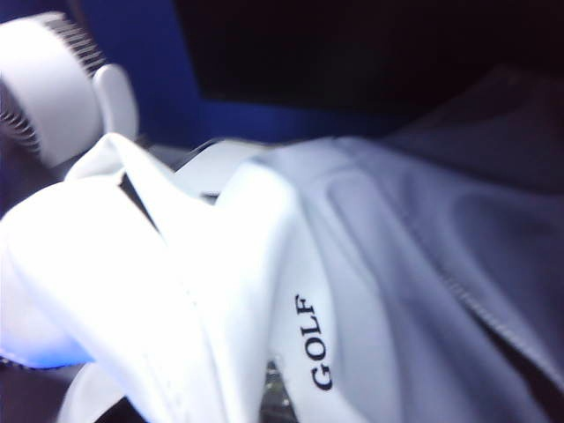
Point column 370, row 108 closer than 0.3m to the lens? No
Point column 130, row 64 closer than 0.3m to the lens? No
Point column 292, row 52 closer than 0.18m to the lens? No
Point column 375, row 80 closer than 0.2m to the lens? No
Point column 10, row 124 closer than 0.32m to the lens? No
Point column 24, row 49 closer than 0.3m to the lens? No
